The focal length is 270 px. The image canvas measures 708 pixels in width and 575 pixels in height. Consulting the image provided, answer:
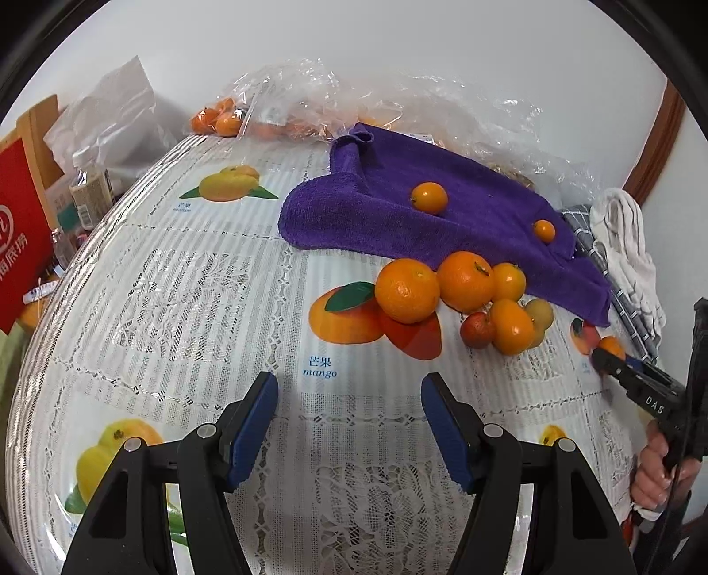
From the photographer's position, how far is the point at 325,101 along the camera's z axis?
270 mm

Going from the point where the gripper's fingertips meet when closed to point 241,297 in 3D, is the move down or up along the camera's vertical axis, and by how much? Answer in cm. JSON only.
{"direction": "up", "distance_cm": 4.0}

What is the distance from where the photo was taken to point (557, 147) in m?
0.309

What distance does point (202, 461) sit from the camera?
0.189 feet

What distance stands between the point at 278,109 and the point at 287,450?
1.127 ft

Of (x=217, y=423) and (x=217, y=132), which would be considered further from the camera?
(x=217, y=132)

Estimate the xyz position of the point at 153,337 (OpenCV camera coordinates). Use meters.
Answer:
(-0.105, 0.017, 0.117)

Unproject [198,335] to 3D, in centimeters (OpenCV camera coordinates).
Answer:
(-7.9, 1.5, 12.6)

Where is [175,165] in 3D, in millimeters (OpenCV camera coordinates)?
(-186, -150, 218)

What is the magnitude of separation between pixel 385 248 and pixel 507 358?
11.9 centimetres

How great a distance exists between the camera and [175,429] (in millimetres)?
95

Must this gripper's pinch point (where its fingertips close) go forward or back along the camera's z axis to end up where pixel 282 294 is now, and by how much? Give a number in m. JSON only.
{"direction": "forward", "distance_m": 0.025}

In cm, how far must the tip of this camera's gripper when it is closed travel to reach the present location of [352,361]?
1.1

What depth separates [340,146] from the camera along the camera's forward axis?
22.7cm

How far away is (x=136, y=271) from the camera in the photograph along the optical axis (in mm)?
137

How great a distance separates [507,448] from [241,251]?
0.578 feet

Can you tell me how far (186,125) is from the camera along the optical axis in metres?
0.261

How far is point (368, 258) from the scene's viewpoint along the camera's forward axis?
19.0 cm

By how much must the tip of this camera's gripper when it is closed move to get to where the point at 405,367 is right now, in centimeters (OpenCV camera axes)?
(3.1, -0.1, 1.4)

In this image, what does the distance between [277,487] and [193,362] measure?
0.235 ft

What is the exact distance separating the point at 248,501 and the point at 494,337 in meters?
0.167

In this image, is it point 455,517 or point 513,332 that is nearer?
point 455,517

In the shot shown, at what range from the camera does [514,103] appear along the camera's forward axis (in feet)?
0.914

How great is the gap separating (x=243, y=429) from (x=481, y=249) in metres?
0.191

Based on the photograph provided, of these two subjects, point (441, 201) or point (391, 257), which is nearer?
point (391, 257)

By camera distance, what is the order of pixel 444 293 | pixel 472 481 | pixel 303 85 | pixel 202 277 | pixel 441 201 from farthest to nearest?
pixel 303 85 → pixel 441 201 → pixel 444 293 → pixel 202 277 → pixel 472 481

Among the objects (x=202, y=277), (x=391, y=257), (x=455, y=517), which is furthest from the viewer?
(x=391, y=257)
